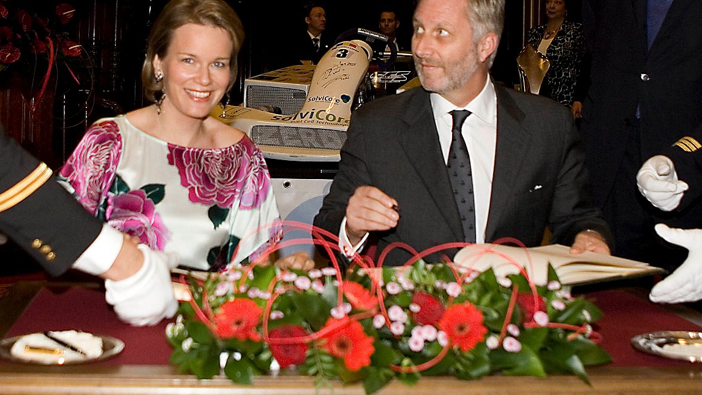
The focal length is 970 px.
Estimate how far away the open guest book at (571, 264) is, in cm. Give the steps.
Opposite edges: (454, 260), (663, 270)
True span ≈ 37.8 cm
Apparent span = √((663 − 454)² + (270 − 260)²) = 209 px
Distance = focal length × true span / apparent span = 970 × 37.8 / 209 = 175.4 cm
